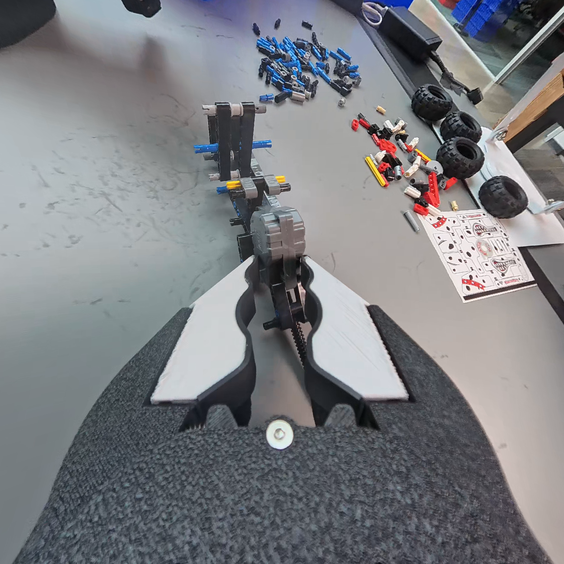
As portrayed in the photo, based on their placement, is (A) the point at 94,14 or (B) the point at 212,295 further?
(A) the point at 94,14

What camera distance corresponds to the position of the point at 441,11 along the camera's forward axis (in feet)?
10.850

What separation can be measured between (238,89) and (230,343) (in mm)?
284

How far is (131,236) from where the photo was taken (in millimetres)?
158

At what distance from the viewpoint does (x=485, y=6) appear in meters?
3.091

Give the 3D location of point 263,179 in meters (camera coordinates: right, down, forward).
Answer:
(-0.012, -0.066, 0.152)

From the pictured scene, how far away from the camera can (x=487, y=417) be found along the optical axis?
0.189m

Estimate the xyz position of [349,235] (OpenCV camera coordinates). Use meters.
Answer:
(0.063, -0.044, 0.220)

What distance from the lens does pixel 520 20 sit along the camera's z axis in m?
3.603

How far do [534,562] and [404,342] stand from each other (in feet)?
0.157

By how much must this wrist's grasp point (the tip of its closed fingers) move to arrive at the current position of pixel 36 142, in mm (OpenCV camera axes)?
(-169, -81, 10)

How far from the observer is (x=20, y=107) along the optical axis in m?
0.169

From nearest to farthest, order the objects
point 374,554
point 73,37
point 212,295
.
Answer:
point 374,554, point 212,295, point 73,37

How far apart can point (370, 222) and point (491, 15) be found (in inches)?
206.76

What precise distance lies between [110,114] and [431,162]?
0.348 meters

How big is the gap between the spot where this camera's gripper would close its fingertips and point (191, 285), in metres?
0.063

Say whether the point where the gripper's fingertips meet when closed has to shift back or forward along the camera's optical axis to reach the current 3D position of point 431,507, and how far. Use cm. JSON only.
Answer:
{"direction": "back", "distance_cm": 11.1}

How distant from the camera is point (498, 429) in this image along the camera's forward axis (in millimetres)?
188

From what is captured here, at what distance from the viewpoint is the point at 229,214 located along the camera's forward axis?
189 millimetres

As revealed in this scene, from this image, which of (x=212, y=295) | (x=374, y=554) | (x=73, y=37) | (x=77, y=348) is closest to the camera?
(x=374, y=554)

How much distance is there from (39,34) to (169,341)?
0.997ft

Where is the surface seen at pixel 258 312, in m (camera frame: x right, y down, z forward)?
(-0.017, 0.021, 0.166)

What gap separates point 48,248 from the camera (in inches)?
5.54

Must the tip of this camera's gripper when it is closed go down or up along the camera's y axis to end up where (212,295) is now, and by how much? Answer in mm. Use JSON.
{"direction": "down", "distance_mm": 20}

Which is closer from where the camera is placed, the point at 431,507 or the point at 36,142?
the point at 431,507

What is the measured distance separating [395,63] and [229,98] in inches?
13.72
